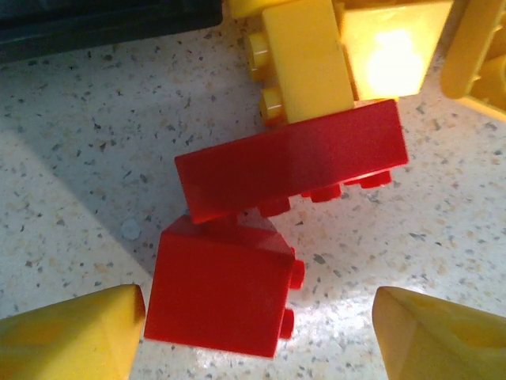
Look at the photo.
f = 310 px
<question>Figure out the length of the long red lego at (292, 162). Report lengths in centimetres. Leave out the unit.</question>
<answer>6.3</answer>
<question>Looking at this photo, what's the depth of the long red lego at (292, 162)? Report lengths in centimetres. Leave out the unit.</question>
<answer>8.4</answer>
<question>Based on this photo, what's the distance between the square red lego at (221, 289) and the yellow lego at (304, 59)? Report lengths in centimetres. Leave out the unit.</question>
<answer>6.7</answer>
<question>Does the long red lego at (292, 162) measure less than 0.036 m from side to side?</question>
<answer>yes</answer>
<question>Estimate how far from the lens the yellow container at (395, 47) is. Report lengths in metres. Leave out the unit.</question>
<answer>0.091</answer>
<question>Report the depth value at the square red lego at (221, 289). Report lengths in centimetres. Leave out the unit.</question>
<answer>8.6</answer>
